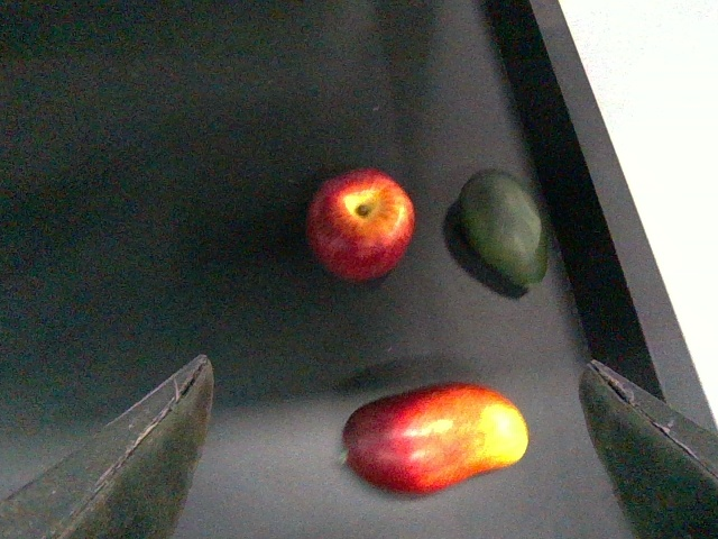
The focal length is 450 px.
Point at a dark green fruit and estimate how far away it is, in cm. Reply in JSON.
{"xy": [504, 228], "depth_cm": 33.4}
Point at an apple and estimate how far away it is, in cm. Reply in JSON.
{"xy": [359, 222], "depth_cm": 31.0}
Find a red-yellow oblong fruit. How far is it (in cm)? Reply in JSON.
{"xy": [436, 436], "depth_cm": 27.5}
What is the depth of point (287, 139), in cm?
41.2
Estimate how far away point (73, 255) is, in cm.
36.9
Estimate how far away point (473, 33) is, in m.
0.46
